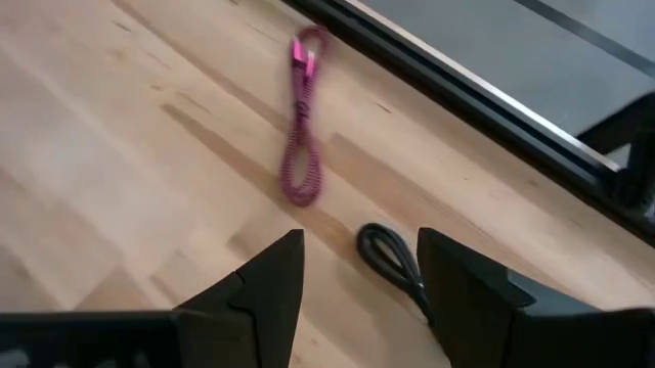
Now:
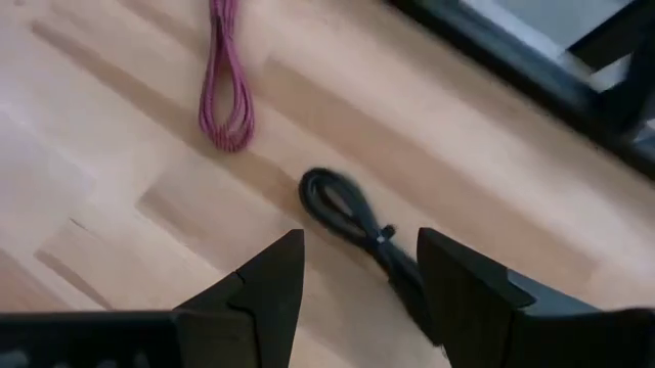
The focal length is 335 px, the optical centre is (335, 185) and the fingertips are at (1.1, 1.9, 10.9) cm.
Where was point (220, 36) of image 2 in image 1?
[299, 115]
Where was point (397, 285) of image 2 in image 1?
[433, 325]
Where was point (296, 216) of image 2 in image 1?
[351, 261]
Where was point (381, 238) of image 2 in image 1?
[422, 284]
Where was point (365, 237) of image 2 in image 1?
[410, 283]
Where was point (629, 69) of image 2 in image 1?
[631, 158]
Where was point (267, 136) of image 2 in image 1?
[331, 196]
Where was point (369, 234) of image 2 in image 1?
[414, 282]
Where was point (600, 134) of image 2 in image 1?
[612, 208]
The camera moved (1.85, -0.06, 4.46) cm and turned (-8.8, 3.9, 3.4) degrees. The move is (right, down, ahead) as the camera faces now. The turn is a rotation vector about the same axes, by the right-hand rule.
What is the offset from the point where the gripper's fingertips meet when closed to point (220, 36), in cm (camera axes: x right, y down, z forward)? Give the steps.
Same point in image 1: (299, 115)
Lens distortion: small
With the camera's turn undone = (299, 115) rotated by (8.8, -3.9, -3.4) degrees = (268, 61)
Parallax in x = 268 - 220 = 48 px
Pixels from centre = 268 - 335 = -67 px
Depth = (focal length * move right - pixels from centre * move ahead) / parallax = (335 * 1.85 - (-67) * 4.46) / 48 = (619.75 - (-298.82)) / 48 = 918.57 / 48 = 19.1 cm
Right of the camera = (x - centre x) * depth / focal length = (220 - 335) * 19.1 / 335 = -6.6 cm
Down from the camera = (y - centre y) * depth / focal length = (36 - 185) * 19.1 / 335 = -8.5 cm
Offset = (right, down, depth) - fingertips = (-6.6, -8.5, 19.1) - (1.1, 1.9, 10.9) = (-7.7, -10.4, 8.2) cm
Would the fingertips close on that exact spot? no
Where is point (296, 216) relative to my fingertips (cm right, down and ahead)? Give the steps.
Same point in image 1: (351, 261)
Lens distortion: small
With the camera's turn undone = (351, 261) rotated by (8.8, -3.9, -3.4) degrees = (331, 208)
Parallax in x = 331 - 296 = 35 px
Pixels from centre = 331 - 335 = -4 px
Depth = (focal length * move right - pixels from centre * move ahead) / parallax = (335 * 1.85 - (-4) * 4.46) / 35 = (619.75 - (-17.84)) / 35 = 637.59 / 35 = 18.2 cm
Right of the camera = (x - centre x) * depth / focal length = (296 - 335) * 18.2 / 335 = -2.1 cm
Down from the camera = (y - centre y) * depth / focal length = (216 - 185) * 18.2 / 335 = 1.7 cm
Offset = (right, down, depth) - fingertips = (-2.1, 1.7, 18.2) - (1.1, 1.9, 10.9) = (-3.2, -0.2, 7.3) cm
Would the fingertips close on that exact spot? no
